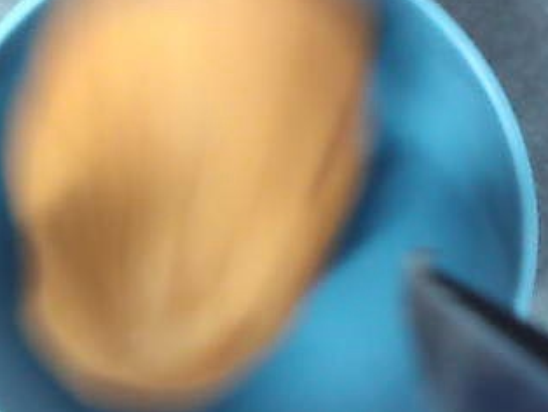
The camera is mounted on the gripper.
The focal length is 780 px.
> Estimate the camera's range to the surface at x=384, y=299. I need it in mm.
119 millimeters
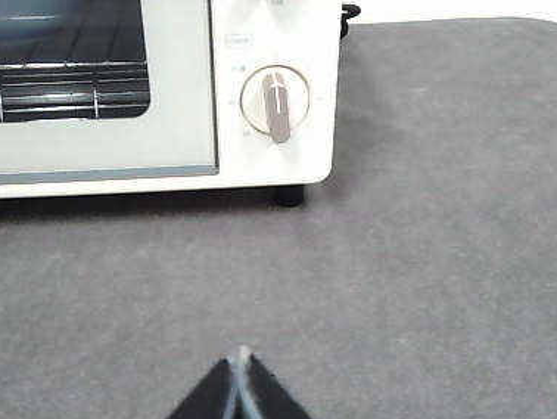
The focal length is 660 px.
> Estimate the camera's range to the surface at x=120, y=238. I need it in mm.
373 millimeters
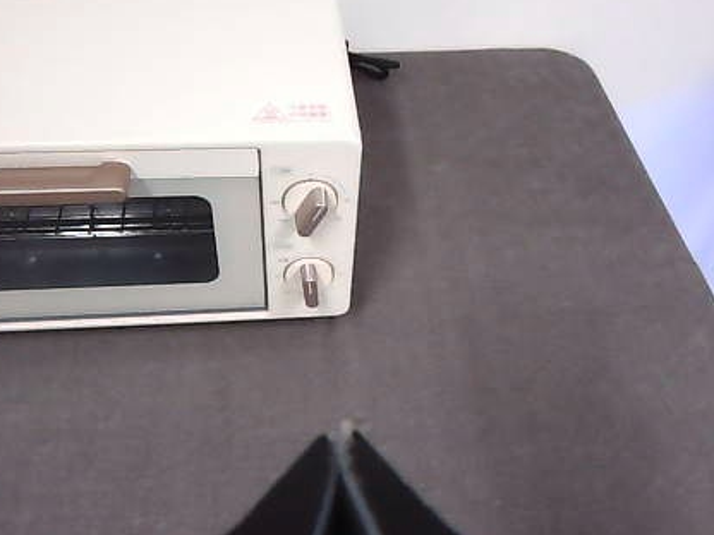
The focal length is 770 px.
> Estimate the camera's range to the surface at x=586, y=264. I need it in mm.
708 millimeters
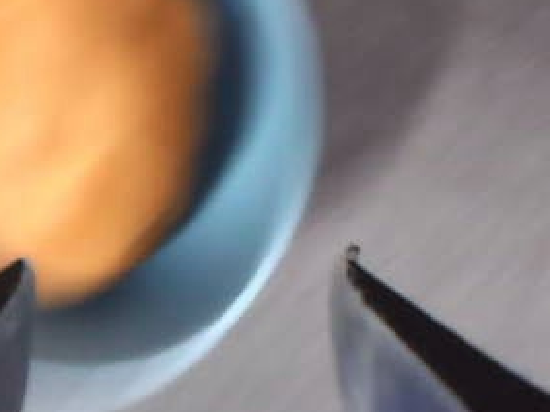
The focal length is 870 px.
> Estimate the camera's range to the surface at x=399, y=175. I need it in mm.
223 millimeters
